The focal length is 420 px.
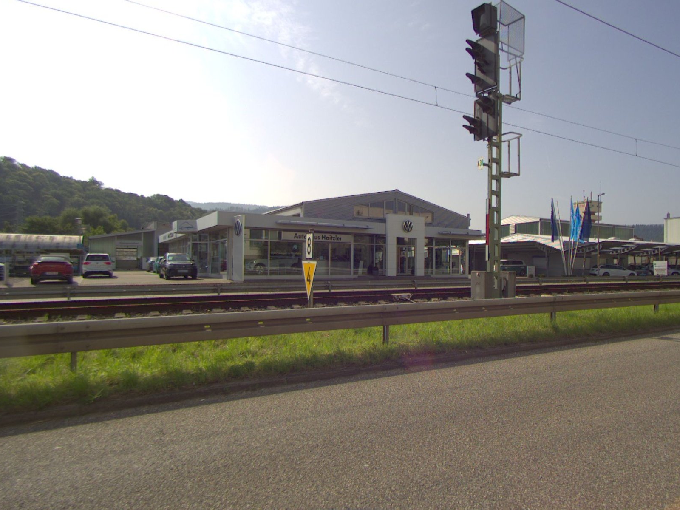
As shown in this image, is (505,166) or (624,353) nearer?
(624,353)

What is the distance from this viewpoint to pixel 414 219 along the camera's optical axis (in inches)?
1269

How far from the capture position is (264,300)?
10.2 meters

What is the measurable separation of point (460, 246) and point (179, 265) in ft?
76.0

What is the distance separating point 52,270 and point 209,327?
21779mm

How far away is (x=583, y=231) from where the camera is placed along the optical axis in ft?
137

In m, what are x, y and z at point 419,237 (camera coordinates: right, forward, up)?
(6.21, 32.47, 1.28)

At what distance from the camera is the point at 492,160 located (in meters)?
10.5

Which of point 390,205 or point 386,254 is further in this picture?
point 390,205

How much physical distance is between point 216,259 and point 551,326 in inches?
964

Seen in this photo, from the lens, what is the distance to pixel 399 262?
3480cm

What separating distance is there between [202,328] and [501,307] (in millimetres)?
5105

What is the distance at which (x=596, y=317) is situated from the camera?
8.49 meters

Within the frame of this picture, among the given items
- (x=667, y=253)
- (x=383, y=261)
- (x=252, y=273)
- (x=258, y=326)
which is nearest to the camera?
(x=258, y=326)

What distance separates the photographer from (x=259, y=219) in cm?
2656

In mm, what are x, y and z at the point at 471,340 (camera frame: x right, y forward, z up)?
(2083, 6520, -1299)

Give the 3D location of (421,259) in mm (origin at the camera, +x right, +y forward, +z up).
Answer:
(6397, 32573, -373)

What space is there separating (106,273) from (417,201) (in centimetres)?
2360

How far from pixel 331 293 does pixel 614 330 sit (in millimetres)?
7332

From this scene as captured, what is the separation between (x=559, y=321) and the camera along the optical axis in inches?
314

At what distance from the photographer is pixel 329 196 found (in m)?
30.2

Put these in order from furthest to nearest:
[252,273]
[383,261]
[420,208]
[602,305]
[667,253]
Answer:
[667,253], [420,208], [383,261], [252,273], [602,305]

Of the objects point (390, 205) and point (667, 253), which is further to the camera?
point (667, 253)
